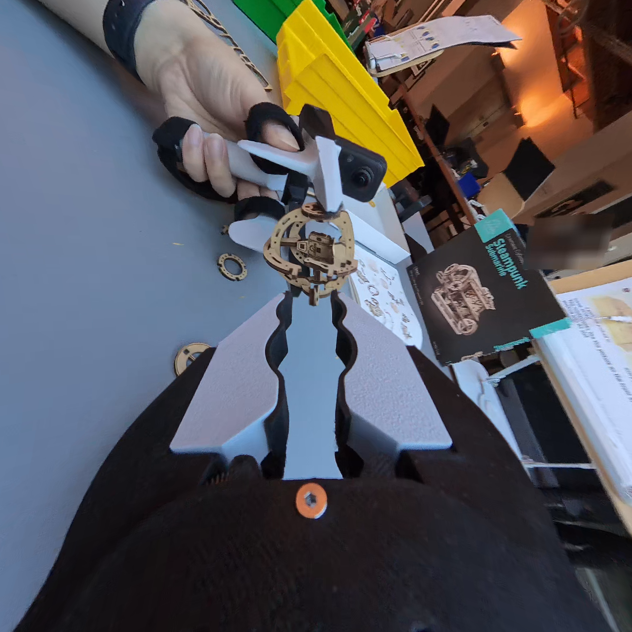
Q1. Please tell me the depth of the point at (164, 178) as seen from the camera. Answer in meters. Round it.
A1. About 0.22 meters

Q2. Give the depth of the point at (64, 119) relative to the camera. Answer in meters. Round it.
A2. About 0.18 meters

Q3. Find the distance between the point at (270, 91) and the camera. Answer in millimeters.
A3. About 438 millimeters

